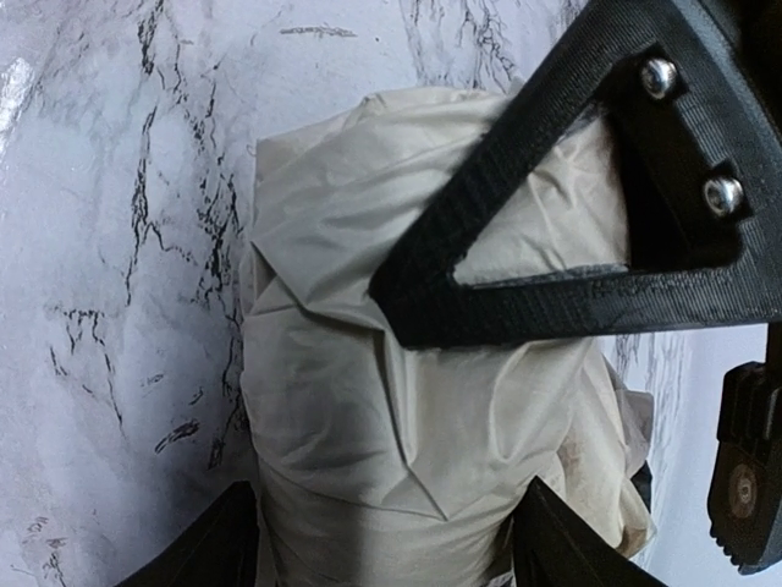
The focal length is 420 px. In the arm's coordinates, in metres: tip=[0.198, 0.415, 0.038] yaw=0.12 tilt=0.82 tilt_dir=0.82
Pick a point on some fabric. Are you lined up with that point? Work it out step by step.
Fabric: pixel (400, 455)
Spot straight below the gripper: (385, 504)
Gap right in the image: about -0.014 m, ignoring height (the point only appears right of the landing spot because of the viewpoint)
Gap up in the image: about 0.022 m
Image right, in the arm's axes = (cos(yaw), sin(yaw)) = (cos(0.12), sin(0.12)) = (0.993, 0.120)
Image up, in the arm's axes = (-sin(yaw), cos(yaw)) = (-0.120, 0.993)
Move = gap right * image right + gap up * image up = -0.014 * (0.993, 0.120) + 0.022 * (-0.120, 0.993) = (-0.017, 0.020) m
Goal = tip + move = (0.198, 0.415) + (-0.017, 0.020) = (0.181, 0.435) m
Length of the move = sqrt((-0.017)^2 + 0.020^2) = 0.026 m
Lined up (within 0.02 m)? 0.026 >= 0.02, so no
